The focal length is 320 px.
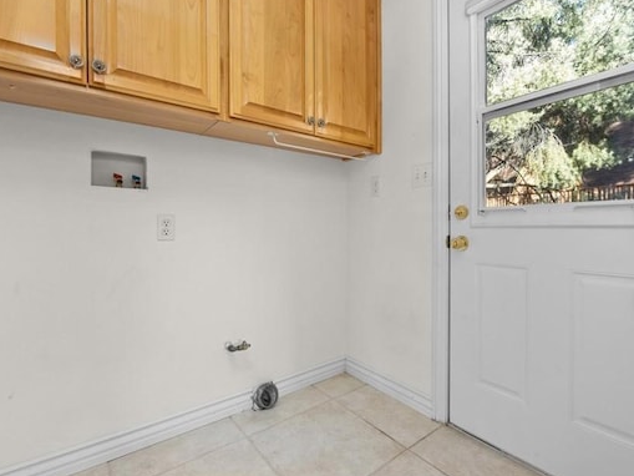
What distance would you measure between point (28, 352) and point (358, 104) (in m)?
1.84

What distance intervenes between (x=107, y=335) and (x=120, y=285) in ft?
0.70

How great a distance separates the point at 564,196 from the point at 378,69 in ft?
4.10

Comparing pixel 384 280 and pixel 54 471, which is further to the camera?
pixel 384 280

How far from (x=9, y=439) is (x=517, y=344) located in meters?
2.01

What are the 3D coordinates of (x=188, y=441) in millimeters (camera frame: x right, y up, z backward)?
(-587, -939, -1565)

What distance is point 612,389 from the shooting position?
1.09 meters

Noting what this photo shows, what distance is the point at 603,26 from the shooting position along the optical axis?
42.7 inches

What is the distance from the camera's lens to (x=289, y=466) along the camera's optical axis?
1.38 metres

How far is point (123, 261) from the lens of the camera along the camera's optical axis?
147 cm

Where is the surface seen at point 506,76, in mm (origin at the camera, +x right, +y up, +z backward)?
(844, 718, -1372)

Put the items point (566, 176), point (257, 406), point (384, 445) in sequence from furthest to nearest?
point (257, 406)
point (384, 445)
point (566, 176)

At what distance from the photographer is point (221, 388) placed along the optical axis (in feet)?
5.72

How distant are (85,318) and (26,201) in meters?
0.50

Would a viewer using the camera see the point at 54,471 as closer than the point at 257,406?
Yes

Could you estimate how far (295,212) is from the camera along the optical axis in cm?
197

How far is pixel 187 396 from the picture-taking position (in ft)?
5.44

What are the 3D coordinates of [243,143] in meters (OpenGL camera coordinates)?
(-0.39, 0.51, -1.76)

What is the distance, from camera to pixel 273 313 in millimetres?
1921

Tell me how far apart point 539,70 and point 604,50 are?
21 centimetres

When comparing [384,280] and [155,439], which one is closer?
[155,439]

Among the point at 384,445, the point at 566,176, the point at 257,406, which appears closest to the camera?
the point at 566,176

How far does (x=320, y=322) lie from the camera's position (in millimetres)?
2117
